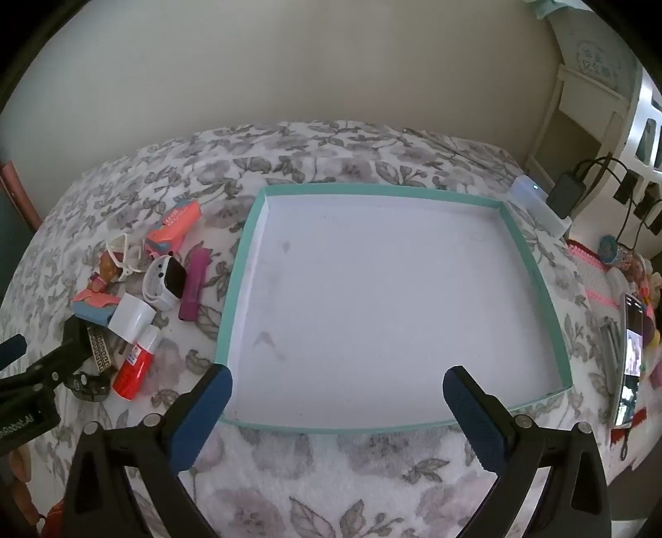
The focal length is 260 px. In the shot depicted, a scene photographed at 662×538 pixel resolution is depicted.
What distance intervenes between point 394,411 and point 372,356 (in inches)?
1.86

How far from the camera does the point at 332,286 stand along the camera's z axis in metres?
0.228

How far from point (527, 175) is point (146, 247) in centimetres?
78.2

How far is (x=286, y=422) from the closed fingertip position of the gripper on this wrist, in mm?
81

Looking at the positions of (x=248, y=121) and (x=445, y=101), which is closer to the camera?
(x=445, y=101)

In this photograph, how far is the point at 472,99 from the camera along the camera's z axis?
1.224ft

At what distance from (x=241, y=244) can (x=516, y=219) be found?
362 mm

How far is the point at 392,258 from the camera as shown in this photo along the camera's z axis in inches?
9.65

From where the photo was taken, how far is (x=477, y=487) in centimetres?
13.4

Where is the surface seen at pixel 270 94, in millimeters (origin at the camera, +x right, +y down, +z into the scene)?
(-140, -423, 412)

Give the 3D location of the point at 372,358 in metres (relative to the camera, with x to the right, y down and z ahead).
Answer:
(0.029, 0.052, 0.195)

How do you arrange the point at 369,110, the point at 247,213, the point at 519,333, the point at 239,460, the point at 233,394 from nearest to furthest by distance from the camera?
the point at 239,460, the point at 233,394, the point at 519,333, the point at 247,213, the point at 369,110

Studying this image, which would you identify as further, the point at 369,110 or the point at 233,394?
the point at 369,110

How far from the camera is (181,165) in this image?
36.9cm

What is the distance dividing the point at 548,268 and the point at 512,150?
0.401 meters

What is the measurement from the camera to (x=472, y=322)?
20.9cm

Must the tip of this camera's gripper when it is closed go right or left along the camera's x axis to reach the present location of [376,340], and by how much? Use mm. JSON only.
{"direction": "right", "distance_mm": 32}

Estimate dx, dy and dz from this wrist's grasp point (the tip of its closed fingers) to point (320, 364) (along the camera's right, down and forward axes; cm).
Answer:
(-1.3, 2.0, 6.3)

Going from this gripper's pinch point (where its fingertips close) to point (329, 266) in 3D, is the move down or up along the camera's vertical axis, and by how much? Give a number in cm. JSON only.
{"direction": "up", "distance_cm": 6.0}

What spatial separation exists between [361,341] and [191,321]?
6.20 inches

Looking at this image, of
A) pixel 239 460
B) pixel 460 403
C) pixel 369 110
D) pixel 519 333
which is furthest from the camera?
pixel 369 110

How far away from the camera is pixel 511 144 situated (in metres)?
0.430

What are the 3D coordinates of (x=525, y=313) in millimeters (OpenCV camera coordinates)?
(198, 23, 212)

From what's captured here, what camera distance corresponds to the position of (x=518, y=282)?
231 millimetres

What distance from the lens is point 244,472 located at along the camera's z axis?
0.480ft

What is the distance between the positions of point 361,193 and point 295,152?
0.170m

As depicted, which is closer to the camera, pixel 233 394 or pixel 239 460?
pixel 239 460
